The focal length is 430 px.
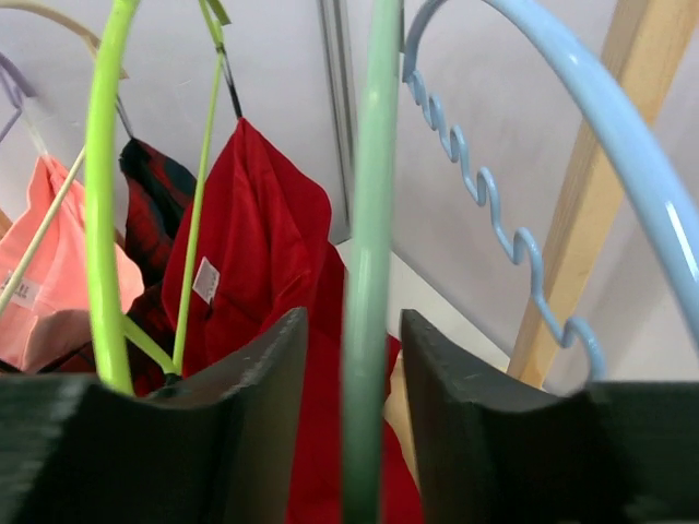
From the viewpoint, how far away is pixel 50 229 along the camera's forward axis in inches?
17.29

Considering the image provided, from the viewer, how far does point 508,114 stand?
44.3 cm

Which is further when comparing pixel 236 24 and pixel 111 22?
pixel 236 24

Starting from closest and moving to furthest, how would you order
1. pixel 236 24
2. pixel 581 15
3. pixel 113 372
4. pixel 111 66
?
pixel 113 372, pixel 111 66, pixel 581 15, pixel 236 24

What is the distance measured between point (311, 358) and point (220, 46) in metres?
0.324

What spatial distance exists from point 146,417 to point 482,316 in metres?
0.650

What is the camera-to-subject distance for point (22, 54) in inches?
17.68

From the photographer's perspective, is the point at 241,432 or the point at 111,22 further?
the point at 111,22

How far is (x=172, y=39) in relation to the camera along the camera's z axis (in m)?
0.522

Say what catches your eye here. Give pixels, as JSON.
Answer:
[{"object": "light blue hanger", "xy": [481, 186]}]

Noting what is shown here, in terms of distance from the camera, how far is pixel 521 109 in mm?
426

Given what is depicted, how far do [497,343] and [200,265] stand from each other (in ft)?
1.539

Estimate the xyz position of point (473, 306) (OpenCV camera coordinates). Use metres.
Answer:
(0.201, 0.036, 0.659)

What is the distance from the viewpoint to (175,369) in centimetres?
21.2

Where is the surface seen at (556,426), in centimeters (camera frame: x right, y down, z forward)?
(2.0, 1.3, 3.9)

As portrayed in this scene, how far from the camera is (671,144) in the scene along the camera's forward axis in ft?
1.015

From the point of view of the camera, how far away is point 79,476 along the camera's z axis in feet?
0.114

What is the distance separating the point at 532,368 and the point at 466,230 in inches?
12.67
